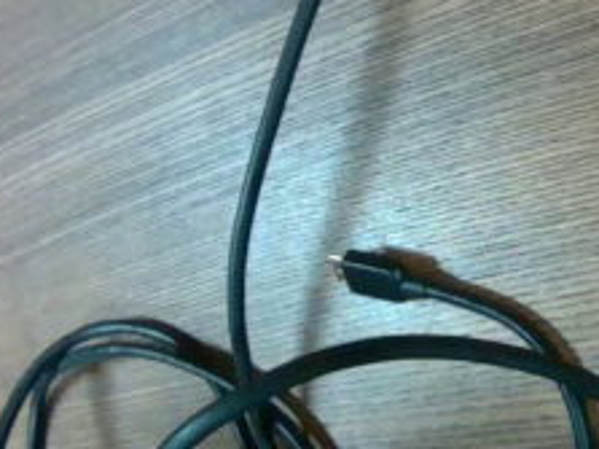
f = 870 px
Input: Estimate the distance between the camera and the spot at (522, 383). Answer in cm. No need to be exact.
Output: Roughly 25 centimeters.
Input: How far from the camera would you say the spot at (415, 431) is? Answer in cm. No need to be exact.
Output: About 28 centimeters from the camera.
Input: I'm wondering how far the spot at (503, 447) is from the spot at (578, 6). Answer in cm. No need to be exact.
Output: Looks like 13 centimeters.
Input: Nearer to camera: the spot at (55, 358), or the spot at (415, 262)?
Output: That's the spot at (415, 262).
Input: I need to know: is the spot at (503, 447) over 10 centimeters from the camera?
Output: Yes
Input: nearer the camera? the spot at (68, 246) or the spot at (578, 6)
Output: Should be the spot at (578, 6).
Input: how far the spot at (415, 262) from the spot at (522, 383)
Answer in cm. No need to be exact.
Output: Best guess: 5 centimeters.
